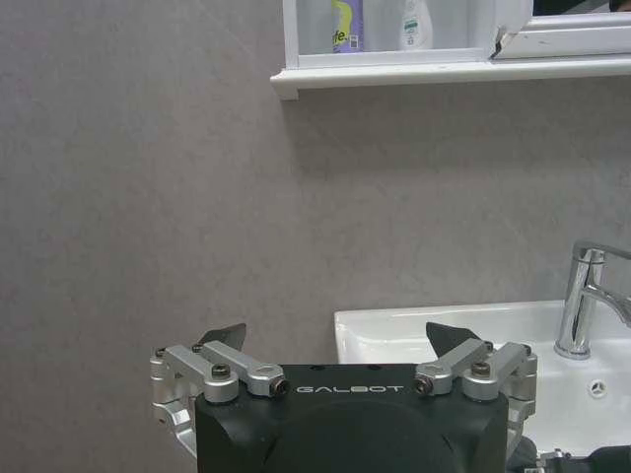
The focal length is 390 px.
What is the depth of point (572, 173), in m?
0.652
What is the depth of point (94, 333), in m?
0.708
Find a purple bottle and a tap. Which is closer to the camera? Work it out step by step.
Purple bottle: pixel (351, 32), depth ≈ 53.4 cm
Tap: pixel (586, 290), depth ≈ 59.9 cm
Compare the depths: 53.4 < 59.9
Answer: purple bottle
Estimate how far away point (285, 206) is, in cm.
66.4
